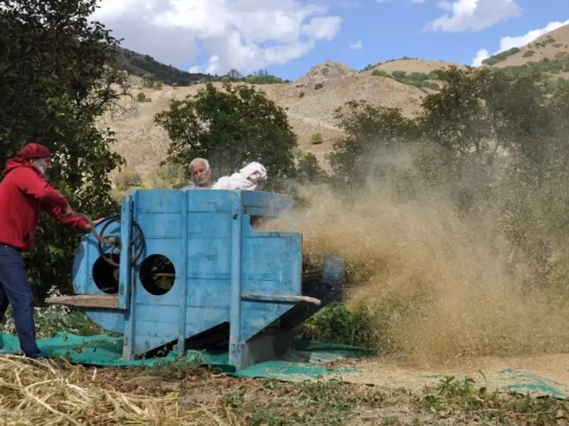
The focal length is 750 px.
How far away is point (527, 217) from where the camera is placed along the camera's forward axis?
31.2 feet

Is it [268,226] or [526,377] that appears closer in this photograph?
[526,377]

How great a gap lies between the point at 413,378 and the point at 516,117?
11743 mm

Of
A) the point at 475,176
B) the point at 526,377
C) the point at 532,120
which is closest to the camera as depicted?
the point at 526,377

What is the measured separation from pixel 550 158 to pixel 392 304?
8492mm

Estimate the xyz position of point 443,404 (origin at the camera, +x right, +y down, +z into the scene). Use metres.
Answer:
(1.10, 1.33, 5.15)

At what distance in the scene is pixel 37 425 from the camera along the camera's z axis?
101 inches

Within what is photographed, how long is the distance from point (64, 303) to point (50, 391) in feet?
13.5

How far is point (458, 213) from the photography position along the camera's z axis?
351 inches

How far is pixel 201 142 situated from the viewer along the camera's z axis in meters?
21.3

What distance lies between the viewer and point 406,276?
7120 millimetres

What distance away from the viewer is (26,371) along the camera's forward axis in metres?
3.11

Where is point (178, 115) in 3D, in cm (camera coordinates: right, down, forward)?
(-306, -282, 2170)

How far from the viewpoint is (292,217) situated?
7248 millimetres

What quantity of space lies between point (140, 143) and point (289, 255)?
36987mm

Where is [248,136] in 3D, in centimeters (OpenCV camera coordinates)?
(-99, -209, 2047)

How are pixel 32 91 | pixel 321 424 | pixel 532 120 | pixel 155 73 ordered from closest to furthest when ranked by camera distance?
pixel 321 424, pixel 32 91, pixel 532 120, pixel 155 73

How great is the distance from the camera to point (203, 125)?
22.6m

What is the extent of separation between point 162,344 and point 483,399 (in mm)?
2979

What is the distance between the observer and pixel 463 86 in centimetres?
1792

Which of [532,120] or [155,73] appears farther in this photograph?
[155,73]

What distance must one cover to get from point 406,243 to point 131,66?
6171cm

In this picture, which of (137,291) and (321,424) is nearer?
(321,424)
